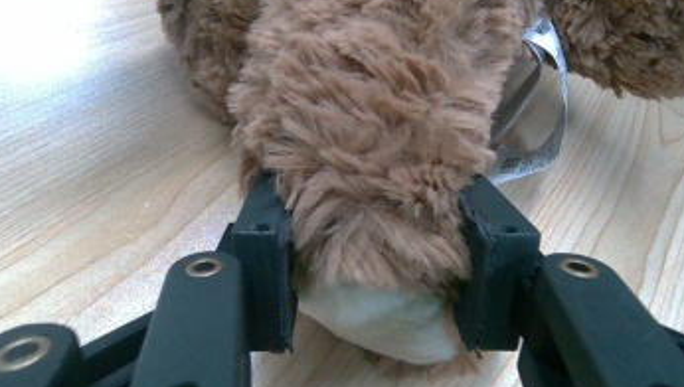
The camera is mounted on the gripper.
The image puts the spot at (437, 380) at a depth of 4.7 inches.
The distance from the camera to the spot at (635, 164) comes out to 7.4 inches.
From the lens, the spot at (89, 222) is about 5.1 inches away.
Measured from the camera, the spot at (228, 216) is 5.5 inches away.
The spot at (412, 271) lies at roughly 3.3 inches from the camera.
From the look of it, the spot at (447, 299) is 3.5 inches from the camera.
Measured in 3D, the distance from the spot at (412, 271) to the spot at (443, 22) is 2.0 inches.
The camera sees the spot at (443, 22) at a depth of 3.5 inches.
